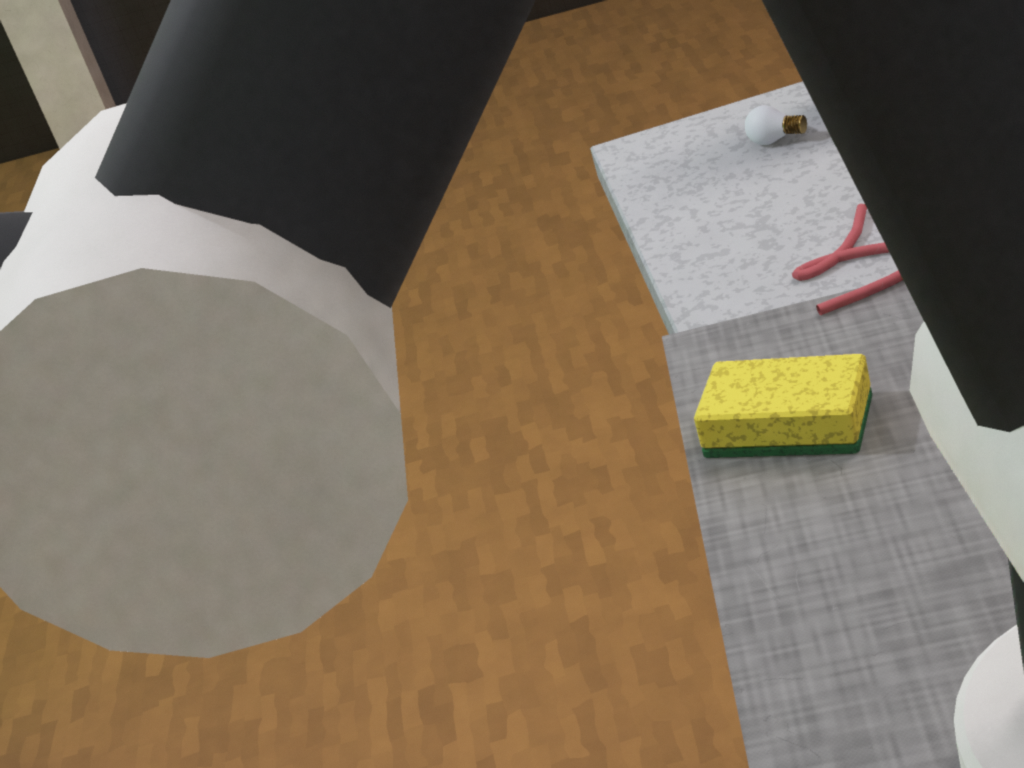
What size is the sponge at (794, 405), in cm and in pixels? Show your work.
Physical size ~ 9.3 cm
Edge pixels: (697, 409), (870, 403)
Size in the image = sqrt((870 - 697)**2 + (409 - 403)**2) = 173 px
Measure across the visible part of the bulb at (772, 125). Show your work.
Physical size ~ 4.4 cm
Edge pixels: (745, 125), (806, 125)
Size in the image = 806 - 745 = 61 px
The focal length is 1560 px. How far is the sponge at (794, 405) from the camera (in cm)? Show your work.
Depth = focal length * physical size / size in the image = 1560 * 9.3 / 173 = 83.9 cm
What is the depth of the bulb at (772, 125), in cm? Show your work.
Depth = focal length * physical size / size in the image = 1560 * 4.4 / 61 = 112.5 cm
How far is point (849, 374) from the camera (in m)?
0.832
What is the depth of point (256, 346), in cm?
33.3
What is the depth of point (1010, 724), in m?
0.595
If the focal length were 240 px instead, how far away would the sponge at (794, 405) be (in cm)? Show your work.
Depth = focal length * physical size / size in the image = 240 * 9.3 / 173 = 12.9 cm
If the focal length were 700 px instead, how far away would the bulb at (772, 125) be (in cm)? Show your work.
Depth = focal length * physical size / size in the image = 700 * 4.4 / 61 = 50.5 cm
